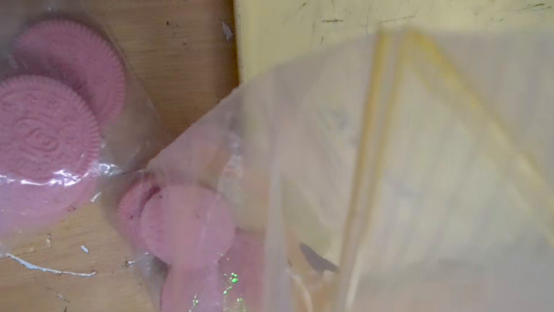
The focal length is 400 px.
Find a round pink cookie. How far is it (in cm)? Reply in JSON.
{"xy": [58, 49], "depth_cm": 16.3}
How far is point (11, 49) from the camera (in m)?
0.16
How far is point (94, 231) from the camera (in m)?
0.19
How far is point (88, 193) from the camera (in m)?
0.18
